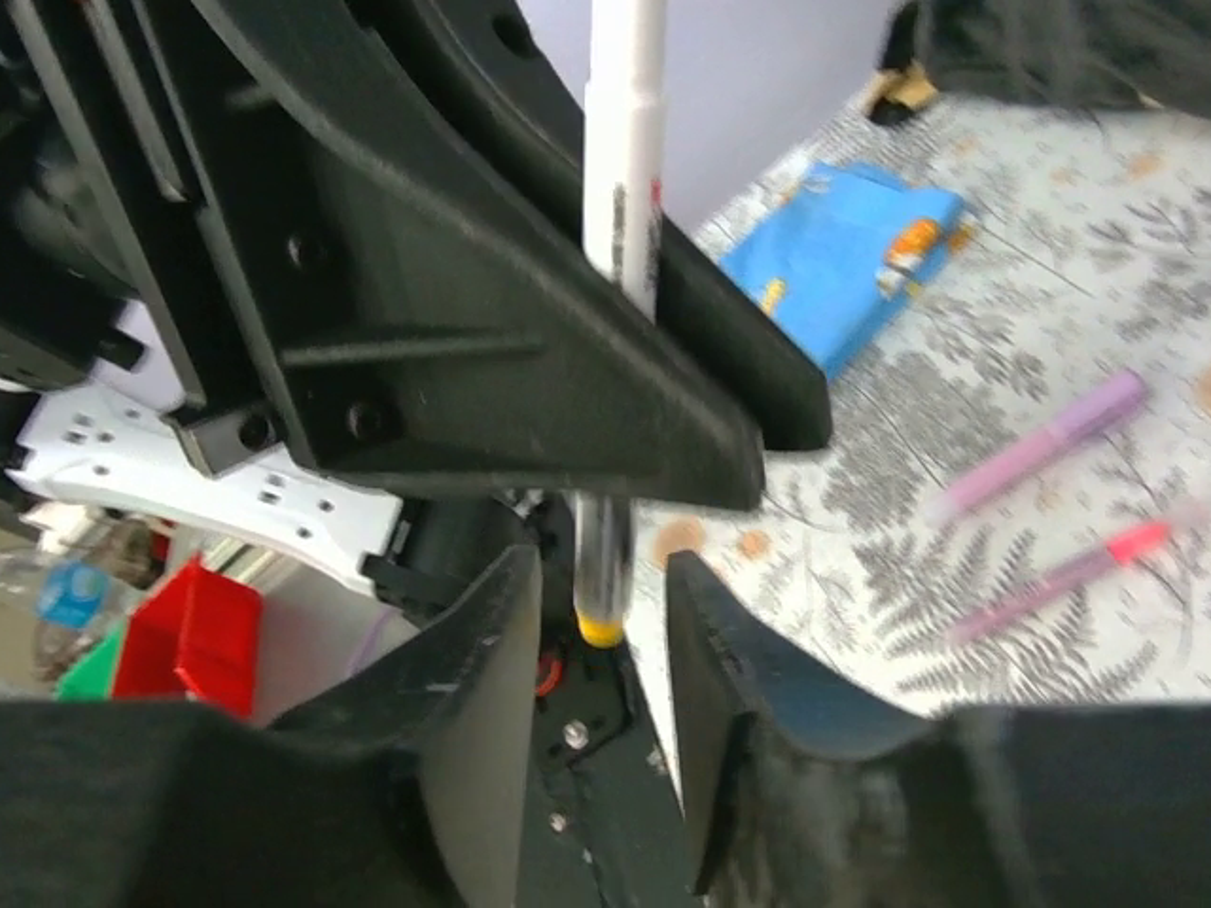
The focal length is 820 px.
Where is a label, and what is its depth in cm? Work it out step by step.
Position in the image: (72, 594)
Endpoints: (63, 625), (83, 564)
Size in the image = √((83 − 63)² + (625 − 564)²) = 64 px
True size ≈ 6.4 cm
Distance = focal length × true size / size in the image = 820 × 6.4 / 64 = 82.0 cm
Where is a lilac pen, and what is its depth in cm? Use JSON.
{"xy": [1109, 405], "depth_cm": 37.7}
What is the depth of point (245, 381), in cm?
14.6
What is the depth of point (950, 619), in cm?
39.4
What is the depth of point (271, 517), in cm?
43.5
